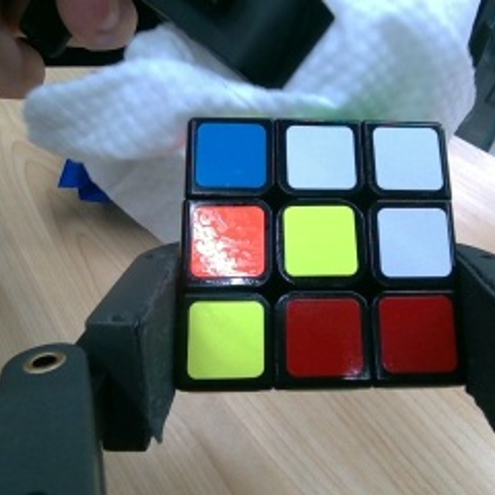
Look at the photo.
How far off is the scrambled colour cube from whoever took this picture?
~90 mm
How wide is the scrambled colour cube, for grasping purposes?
~54 mm
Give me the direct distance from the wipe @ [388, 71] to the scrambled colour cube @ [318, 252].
~50 mm
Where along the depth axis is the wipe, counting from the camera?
~106 mm
